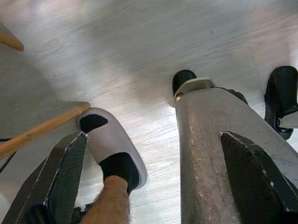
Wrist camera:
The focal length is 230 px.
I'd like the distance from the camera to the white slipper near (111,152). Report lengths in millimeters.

595

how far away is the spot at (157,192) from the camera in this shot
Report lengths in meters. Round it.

0.69

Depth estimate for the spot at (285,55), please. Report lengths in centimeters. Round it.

56

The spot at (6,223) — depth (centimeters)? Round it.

6

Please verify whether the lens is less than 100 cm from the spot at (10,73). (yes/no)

Yes.

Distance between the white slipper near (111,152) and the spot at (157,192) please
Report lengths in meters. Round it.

0.21

